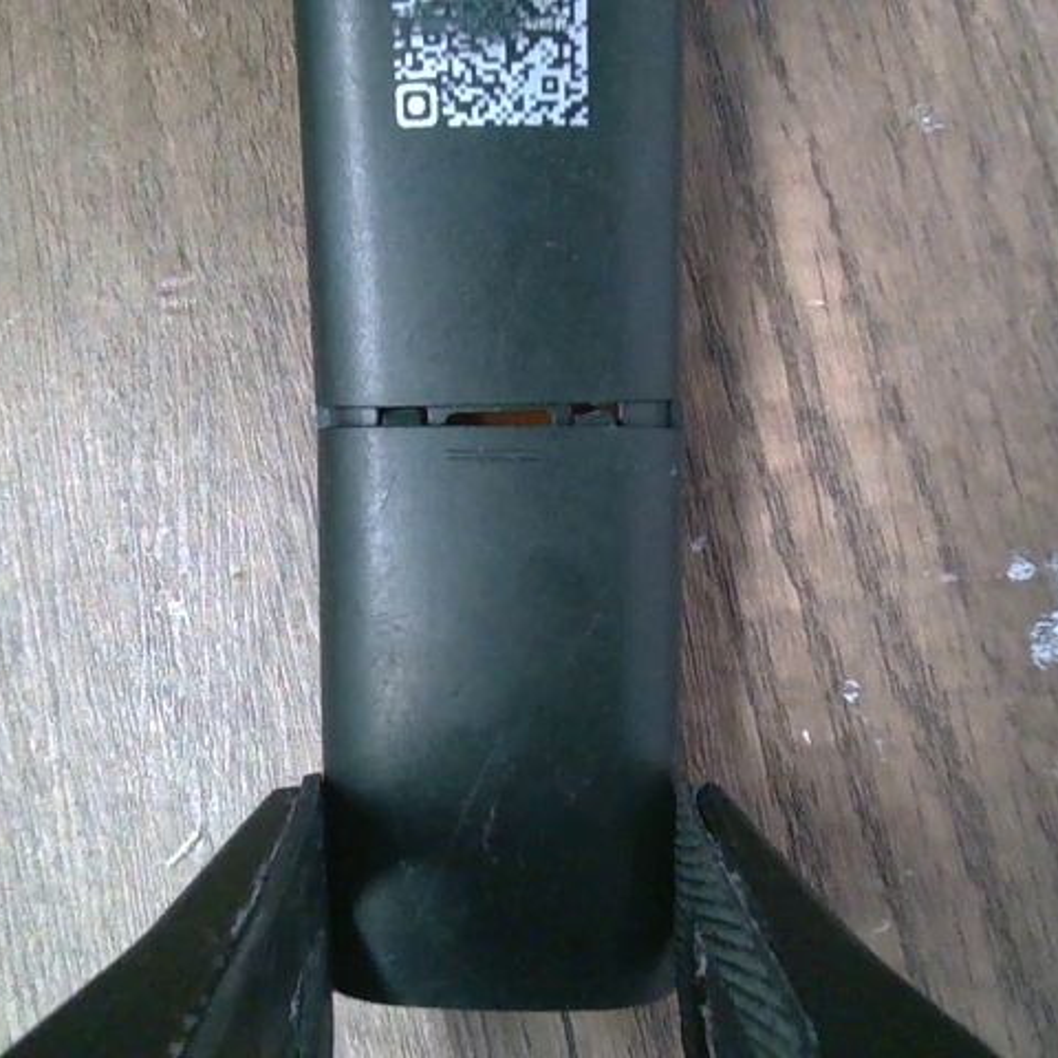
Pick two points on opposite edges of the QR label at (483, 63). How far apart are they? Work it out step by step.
Real span ~ 1.8 cm
Endpoints: (395, 63), (587, 63)
Apparent span = 587 - 395 = 192 px
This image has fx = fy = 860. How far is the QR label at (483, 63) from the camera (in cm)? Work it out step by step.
Depth = focal length * real span / apparent span = 860 * 1.8 / 192 = 8.1 cm
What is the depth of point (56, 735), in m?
0.12
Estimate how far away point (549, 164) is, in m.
0.08
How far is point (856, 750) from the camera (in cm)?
10.9
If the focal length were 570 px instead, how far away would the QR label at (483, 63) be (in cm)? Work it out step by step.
Depth = focal length * real span / apparent span = 570 * 1.8 / 192 = 5.3 cm
